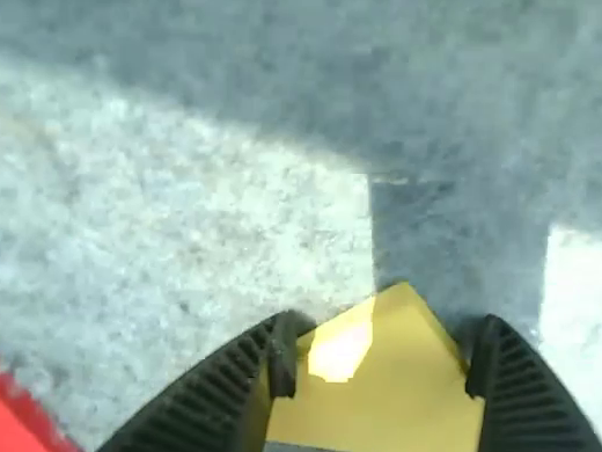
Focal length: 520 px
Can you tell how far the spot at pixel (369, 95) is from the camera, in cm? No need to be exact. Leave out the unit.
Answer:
10
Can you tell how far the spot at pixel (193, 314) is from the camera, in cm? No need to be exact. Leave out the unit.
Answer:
13
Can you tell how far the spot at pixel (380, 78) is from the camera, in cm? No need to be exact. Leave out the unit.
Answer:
10
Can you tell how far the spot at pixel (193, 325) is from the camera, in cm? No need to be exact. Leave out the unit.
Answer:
13
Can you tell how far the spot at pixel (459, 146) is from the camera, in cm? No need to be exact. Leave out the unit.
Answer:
10
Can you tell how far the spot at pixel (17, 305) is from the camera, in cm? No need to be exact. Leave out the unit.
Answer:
13
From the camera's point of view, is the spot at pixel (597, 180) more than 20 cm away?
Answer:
No.
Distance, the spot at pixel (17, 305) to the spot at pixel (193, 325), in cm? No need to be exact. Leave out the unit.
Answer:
4
